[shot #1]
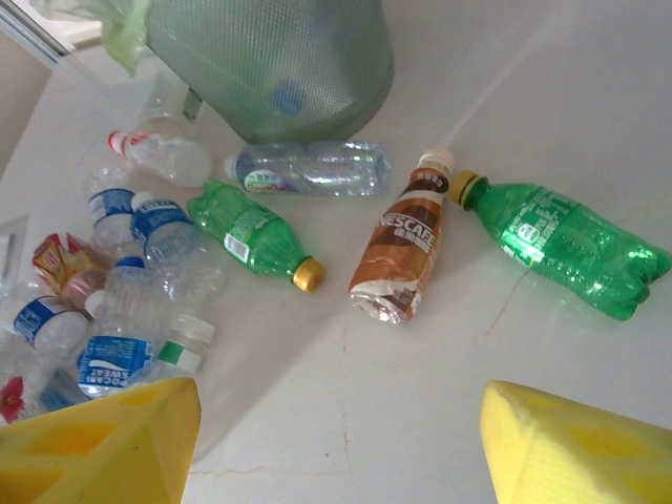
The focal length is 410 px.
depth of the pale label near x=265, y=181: 42.6 centimetres
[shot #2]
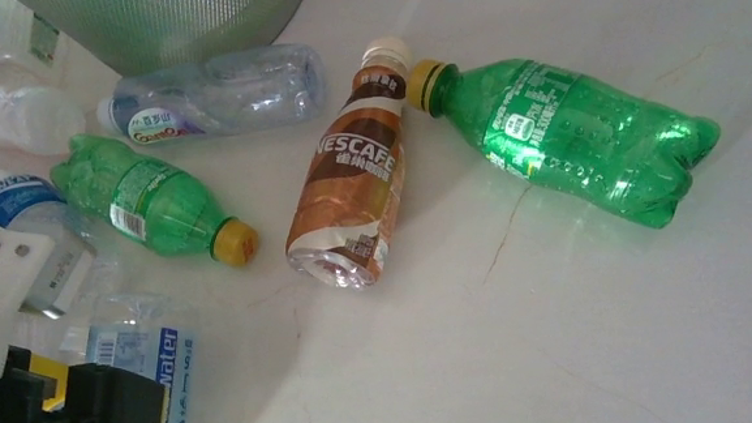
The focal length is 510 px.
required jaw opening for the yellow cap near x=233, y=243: 2.9 centimetres
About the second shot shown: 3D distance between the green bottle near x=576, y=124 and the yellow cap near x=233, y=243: 21.0 centimetres
